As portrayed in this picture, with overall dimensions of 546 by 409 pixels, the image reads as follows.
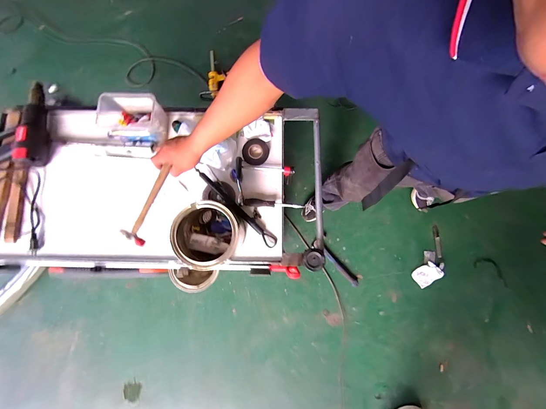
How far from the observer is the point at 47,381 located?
1.253 metres

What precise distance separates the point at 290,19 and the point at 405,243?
4.576 feet

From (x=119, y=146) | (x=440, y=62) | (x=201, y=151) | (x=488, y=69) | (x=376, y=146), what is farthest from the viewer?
(x=119, y=146)

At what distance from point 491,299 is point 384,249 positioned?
25.31 inches

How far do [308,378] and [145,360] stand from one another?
0.851 metres

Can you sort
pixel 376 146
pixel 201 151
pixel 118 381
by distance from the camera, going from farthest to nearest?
1. pixel 118 381
2. pixel 376 146
3. pixel 201 151

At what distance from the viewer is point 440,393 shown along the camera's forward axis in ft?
4.172

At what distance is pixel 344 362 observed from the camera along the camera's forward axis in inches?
51.72

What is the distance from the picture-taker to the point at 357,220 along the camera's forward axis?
55.25 inches

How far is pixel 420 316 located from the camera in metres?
1.368

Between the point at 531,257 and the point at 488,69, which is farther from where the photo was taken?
the point at 531,257

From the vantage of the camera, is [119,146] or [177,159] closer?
[177,159]

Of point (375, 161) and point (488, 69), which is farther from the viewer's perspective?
point (375, 161)

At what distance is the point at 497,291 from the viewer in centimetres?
137.8

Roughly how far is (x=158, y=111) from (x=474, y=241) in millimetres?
1694

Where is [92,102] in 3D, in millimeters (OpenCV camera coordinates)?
(-1232, -698, 1698)

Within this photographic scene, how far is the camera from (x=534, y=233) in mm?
1327

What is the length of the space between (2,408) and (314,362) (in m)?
1.563

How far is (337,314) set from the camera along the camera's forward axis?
1.326m

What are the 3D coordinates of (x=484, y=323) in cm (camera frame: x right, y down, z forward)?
(116.0, 65.2, 136.6)

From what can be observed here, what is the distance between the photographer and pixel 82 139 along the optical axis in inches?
30.79

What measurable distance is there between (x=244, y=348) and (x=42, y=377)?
1018 millimetres

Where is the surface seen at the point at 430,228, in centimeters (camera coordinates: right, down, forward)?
(89.5, 13.7, 141.4)
